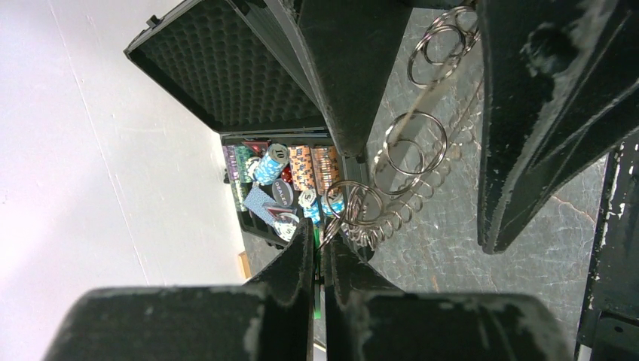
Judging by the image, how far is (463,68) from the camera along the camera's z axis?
34.4 centimetres

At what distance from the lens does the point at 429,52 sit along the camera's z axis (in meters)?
0.365

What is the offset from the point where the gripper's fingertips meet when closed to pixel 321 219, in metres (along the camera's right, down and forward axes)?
(-0.003, 0.040, 0.350)

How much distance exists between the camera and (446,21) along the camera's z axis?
335 millimetres

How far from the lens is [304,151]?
476 mm

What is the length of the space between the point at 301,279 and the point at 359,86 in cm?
10.0

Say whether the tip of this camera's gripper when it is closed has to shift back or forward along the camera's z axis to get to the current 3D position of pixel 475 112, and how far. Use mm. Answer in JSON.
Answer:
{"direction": "forward", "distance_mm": 200}

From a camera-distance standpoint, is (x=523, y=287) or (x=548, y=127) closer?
(x=548, y=127)

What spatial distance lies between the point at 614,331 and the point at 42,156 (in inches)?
33.23

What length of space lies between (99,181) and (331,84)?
2.197ft

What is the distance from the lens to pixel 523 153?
0.245ft

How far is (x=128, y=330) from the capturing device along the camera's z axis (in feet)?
0.102

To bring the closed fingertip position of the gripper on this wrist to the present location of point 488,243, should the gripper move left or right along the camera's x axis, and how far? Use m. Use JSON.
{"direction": "right", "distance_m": 0.055}

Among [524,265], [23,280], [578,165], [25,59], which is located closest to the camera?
[578,165]

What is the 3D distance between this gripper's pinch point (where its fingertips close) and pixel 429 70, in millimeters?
291

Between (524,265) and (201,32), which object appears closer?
(524,265)

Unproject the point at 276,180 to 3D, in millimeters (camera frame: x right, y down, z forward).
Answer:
(-80, -1, 547)

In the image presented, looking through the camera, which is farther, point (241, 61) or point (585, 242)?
point (241, 61)

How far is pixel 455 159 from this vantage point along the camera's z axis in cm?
38.1

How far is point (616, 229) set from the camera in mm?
295

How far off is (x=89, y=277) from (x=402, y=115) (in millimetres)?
678

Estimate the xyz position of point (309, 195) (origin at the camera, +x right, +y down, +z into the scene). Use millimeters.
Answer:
(-23, 21, 504)

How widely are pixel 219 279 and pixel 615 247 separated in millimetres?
818

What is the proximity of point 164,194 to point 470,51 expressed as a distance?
2.189 ft

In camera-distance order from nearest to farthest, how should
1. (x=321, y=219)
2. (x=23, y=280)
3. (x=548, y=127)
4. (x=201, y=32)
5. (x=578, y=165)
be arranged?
(x=548, y=127) → (x=578, y=165) → (x=201, y=32) → (x=321, y=219) → (x=23, y=280)

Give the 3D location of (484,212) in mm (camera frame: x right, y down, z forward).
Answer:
(48, 9, 97)

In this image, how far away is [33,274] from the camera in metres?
0.584
